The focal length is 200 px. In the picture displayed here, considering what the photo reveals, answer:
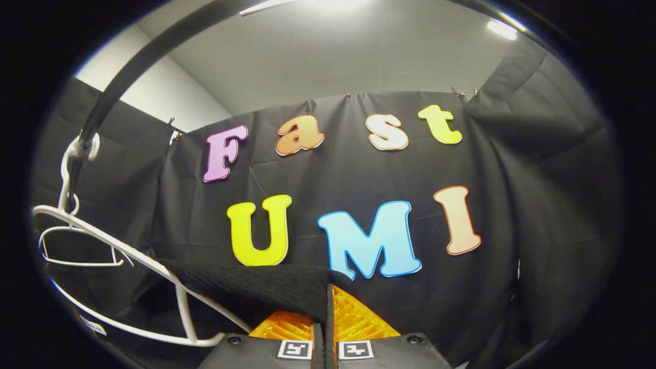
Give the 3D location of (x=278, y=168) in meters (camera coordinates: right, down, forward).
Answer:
(-0.214, -0.079, 0.820)

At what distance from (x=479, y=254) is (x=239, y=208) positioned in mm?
993

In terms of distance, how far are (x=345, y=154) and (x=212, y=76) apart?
242.0 cm

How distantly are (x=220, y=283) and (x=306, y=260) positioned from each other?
57.4cm

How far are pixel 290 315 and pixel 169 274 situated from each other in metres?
0.089

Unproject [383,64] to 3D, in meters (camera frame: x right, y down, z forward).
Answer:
(0.707, -1.763, 1.987)

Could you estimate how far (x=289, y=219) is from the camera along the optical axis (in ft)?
2.306

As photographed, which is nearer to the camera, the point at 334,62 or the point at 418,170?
the point at 418,170

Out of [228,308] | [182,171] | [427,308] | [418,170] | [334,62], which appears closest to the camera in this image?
[228,308]

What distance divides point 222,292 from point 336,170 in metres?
0.698

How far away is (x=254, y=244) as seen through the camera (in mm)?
672

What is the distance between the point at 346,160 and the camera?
2.569 ft

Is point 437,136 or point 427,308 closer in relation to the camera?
point 427,308

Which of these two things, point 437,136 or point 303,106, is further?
point 303,106

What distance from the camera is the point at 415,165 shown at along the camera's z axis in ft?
2.384

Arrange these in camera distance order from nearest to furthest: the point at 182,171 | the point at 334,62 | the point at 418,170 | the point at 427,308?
1. the point at 427,308
2. the point at 418,170
3. the point at 182,171
4. the point at 334,62

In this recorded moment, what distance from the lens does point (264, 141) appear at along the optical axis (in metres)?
0.906

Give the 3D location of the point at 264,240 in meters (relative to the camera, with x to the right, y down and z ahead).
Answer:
(-0.238, 0.235, 0.675)

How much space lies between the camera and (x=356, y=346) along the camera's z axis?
5.3cm

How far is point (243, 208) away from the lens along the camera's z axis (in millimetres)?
751

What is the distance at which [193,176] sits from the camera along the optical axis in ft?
2.823

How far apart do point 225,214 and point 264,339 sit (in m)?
0.807

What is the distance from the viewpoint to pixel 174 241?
0.693 metres
